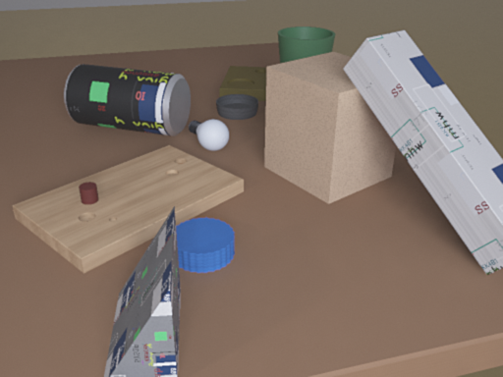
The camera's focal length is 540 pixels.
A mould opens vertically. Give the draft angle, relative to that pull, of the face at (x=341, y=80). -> 90°
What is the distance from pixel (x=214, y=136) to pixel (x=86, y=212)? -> 6.3 inches
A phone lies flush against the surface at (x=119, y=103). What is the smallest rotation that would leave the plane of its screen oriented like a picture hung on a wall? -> 13°
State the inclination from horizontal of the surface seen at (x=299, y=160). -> 90°
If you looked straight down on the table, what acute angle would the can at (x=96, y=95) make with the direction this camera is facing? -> 74°
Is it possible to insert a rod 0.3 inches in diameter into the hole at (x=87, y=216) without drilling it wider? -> yes
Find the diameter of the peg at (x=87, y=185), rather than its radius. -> 0.5 inches
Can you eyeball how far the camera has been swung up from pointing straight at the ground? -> 61°
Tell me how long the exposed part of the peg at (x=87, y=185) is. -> 0.5 inches
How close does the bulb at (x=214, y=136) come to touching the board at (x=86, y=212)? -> 1.0 inches
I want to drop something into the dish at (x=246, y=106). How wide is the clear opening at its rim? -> 1.9 inches
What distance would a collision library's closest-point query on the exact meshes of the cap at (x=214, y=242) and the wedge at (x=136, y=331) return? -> 0.8 inches
